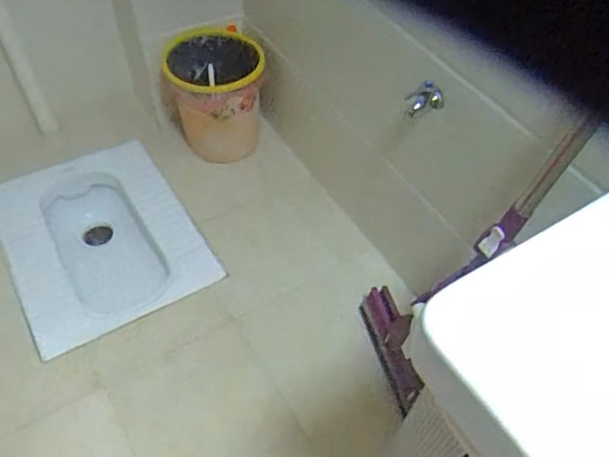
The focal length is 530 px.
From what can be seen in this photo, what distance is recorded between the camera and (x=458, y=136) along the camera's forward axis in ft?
3.235

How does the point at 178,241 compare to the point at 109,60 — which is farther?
the point at 109,60

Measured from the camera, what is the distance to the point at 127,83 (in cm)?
151.1

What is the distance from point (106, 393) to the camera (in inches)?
43.64

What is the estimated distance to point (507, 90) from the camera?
0.831m

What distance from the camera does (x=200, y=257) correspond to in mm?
1316

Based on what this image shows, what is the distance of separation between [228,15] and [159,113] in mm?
351

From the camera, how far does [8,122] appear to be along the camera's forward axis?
143.1cm

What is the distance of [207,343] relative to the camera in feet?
3.907

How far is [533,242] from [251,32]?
3.709 ft

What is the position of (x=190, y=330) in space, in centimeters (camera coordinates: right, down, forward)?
(-25.1, 22.7, 120.1)

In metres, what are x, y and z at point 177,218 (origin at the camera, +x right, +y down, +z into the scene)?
(-0.319, -0.024, 1.375)

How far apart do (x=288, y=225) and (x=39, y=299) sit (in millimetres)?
596

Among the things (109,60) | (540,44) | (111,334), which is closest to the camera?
(540,44)

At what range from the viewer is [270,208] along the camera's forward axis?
1415mm

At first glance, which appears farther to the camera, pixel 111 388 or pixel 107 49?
pixel 107 49

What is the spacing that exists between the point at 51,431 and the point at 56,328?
21.5 centimetres

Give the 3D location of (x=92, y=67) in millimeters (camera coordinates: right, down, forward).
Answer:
(-579, -441, 1504)

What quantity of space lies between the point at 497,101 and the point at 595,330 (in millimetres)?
559

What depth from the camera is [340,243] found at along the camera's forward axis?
136.4 cm

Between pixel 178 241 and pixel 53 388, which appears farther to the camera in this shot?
pixel 178 241

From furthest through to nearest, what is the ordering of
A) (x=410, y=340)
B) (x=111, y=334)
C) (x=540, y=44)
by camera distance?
(x=111, y=334) > (x=410, y=340) > (x=540, y=44)

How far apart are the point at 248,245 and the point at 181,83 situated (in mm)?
426
